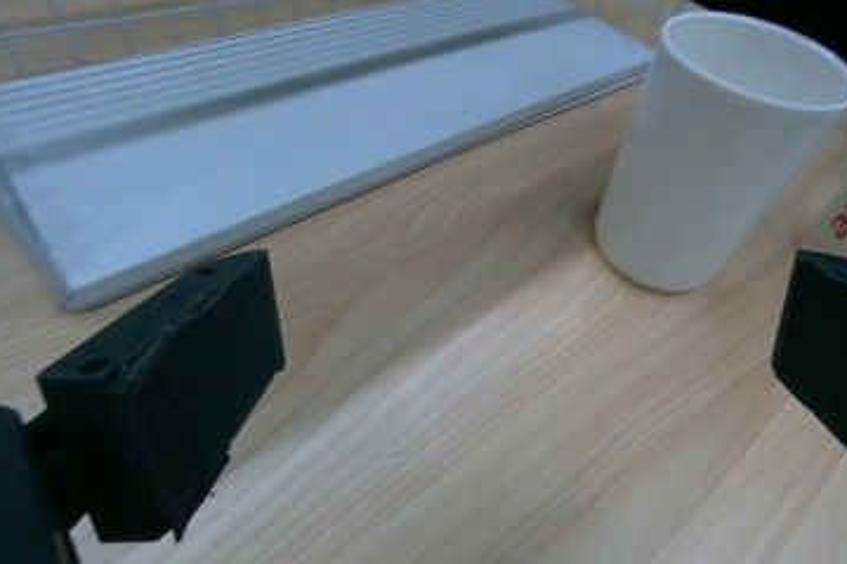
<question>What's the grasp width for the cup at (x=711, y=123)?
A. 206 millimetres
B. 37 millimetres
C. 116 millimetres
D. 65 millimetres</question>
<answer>D.</answer>
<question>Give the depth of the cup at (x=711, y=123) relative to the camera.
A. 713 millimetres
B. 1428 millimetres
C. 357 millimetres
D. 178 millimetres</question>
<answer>D.</answer>
